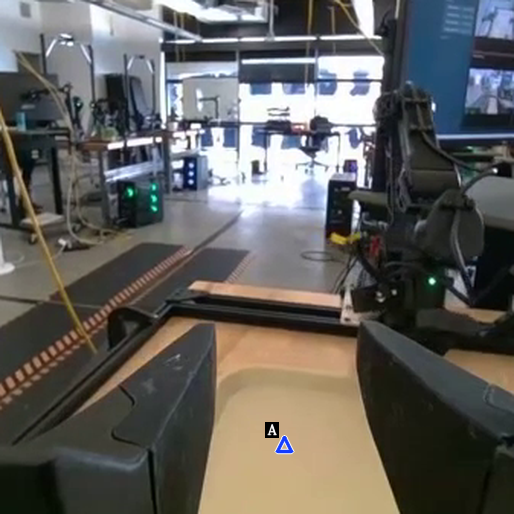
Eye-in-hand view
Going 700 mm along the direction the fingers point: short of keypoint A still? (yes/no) No
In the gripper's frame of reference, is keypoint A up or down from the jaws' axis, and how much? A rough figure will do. Down 296 mm
